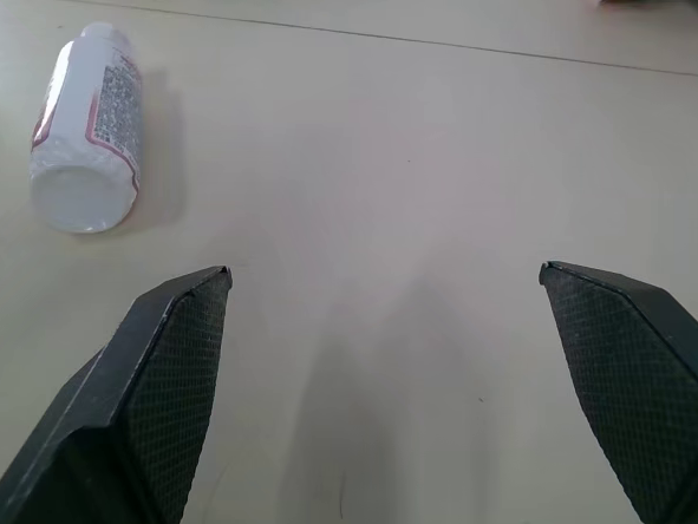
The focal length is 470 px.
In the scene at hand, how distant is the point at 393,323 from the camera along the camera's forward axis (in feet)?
0.474

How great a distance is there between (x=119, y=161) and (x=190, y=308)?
0.128 meters

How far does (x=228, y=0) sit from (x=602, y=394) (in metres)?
0.379

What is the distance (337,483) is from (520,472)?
0.044 metres

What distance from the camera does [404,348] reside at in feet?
0.454

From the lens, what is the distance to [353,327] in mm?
144

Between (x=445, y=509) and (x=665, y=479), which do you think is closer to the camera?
(x=665, y=479)

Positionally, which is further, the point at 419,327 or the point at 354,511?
the point at 419,327

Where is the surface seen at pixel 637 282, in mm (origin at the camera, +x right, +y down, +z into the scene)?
(49, 3, 79)

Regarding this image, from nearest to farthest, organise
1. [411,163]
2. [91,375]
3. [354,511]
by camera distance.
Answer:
[91,375] → [354,511] → [411,163]

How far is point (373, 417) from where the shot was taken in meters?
0.125

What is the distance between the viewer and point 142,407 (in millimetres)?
60

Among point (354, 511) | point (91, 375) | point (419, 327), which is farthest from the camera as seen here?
point (419, 327)

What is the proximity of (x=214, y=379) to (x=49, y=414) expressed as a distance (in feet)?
0.103

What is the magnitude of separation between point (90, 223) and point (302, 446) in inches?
4.79

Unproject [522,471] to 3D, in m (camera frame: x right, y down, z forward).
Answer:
(0.042, 0.050, 0.113)

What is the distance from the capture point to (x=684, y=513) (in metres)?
0.062

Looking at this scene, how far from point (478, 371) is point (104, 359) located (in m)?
0.099

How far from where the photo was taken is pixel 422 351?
0.451ft

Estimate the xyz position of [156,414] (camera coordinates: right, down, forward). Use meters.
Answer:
(-0.026, 0.021, 0.064)

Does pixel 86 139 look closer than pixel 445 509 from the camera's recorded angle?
No

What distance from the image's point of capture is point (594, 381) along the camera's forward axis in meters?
0.081

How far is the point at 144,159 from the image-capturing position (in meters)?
0.207
